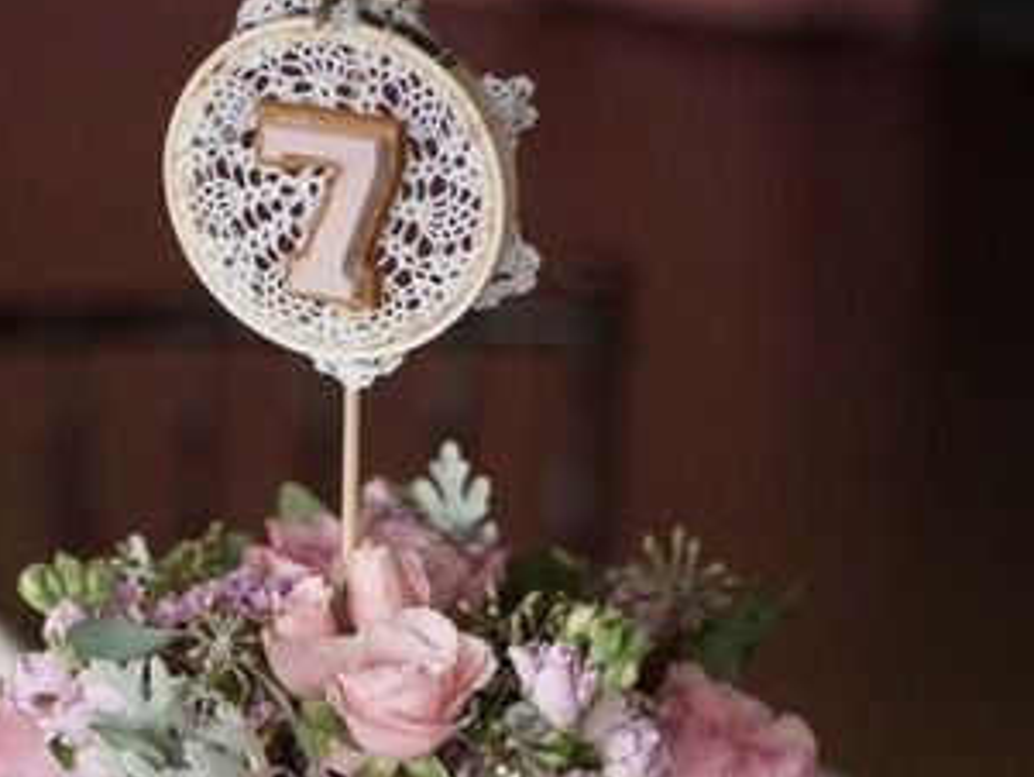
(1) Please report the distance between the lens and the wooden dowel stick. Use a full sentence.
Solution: The wooden dowel stick sits 1.6 m from the camera.
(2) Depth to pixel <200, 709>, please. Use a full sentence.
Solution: Relative to the camera, pixel <200, 709> sits at a depth of 1.6 m.
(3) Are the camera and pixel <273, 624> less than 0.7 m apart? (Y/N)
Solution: N
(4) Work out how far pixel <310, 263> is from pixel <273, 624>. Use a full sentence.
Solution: The Euclidean distance from pixel <310, 263> to pixel <273, 624> measures 0.1 m.
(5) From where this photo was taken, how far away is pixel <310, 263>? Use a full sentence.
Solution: The distance from the camera to pixel <310, 263> comes out to 1.6 m.
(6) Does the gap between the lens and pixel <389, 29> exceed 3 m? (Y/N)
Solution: N
